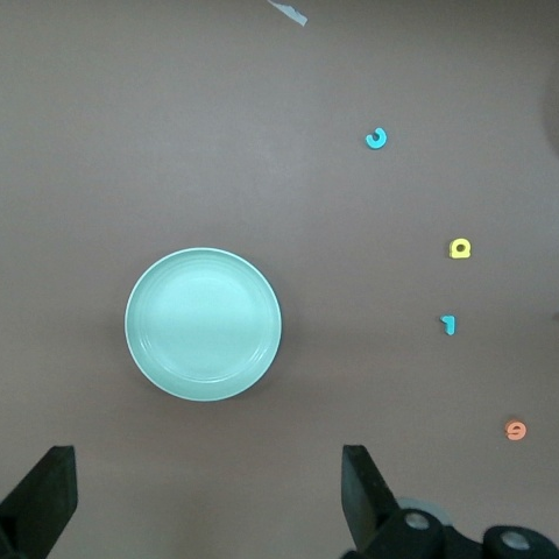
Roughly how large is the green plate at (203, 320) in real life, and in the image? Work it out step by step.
True size ~ 19.7 cm
Edges: (125, 324), (280, 324)
Size in pixels = 280 - 125 = 155 px
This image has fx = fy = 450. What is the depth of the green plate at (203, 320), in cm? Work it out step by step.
Distance = focal length * true size / size in pixels = 450 * 19.7 / 155 = 57.2 cm
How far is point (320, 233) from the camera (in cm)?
58.0
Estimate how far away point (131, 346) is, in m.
0.57
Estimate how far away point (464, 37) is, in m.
0.55
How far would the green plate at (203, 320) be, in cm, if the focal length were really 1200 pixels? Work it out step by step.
Distance = focal length * true size / size in pixels = 1200 * 19.7 / 155 = 152.5 cm
